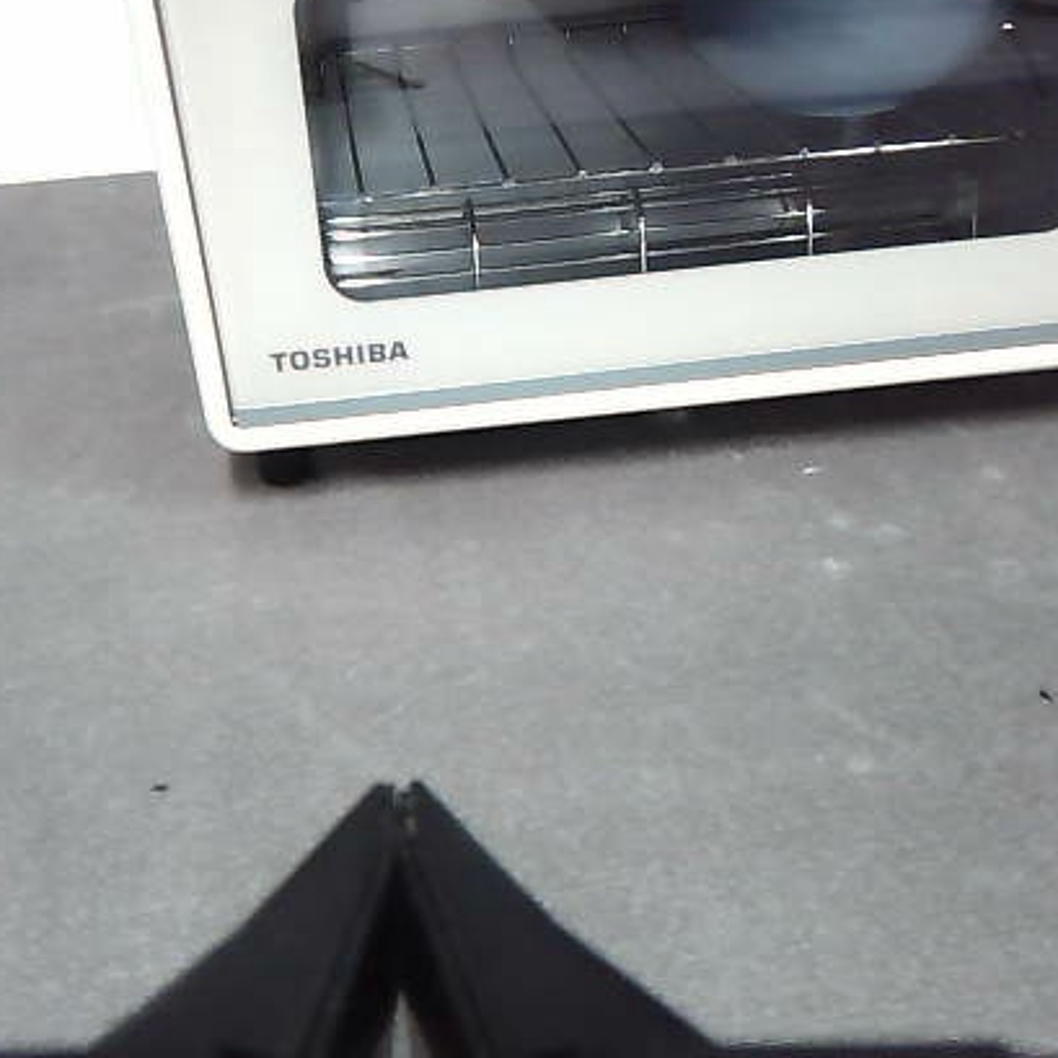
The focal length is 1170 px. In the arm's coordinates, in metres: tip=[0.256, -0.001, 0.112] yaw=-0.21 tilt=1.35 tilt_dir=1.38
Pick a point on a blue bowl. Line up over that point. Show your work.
Blue bowl: at (834, 34)
Going straight down, the gripper lands: below the picture
Error right in the picture: about 0.119 m
Error up in the picture: about 0.244 m
Picture right, in the arm's axes = (cos(yaw), sin(yaw)) = (cos(-0.21), sin(-0.21)) = (0.978, -0.208)
Picture up, in the arm's axes = (-sin(yaw), cos(yaw)) = (0.208, 0.978)
Move = error right * picture right + error up * picture up = 0.119 * (0.978, -0.208) + 0.244 * (0.208, 0.978) = (0.167, 0.214) m
New position = tip + move = (0.256, -0.001) + (0.167, 0.214) = (0.423, 0.213) m
Distance to move = sqrt(0.167^2 + 0.214^2) = 0.271 m
Lined up before the move (within 0.02 m)? 0.271 >= 0.02, so no
